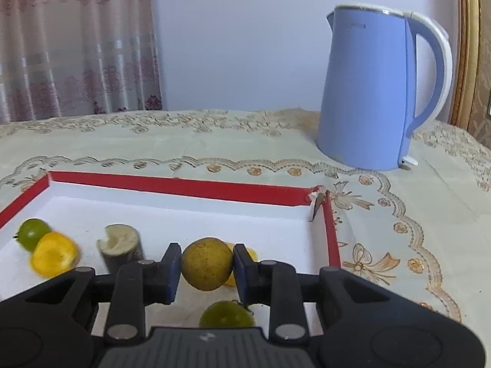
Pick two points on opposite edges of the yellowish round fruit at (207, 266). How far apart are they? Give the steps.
True span ≈ 2.6 cm
Edge pixels: (207, 237), (207, 291)
Span in pixels = 291 − 237 = 54 px
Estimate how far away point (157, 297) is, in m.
0.089
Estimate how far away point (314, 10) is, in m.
0.861
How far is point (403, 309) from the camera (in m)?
0.055
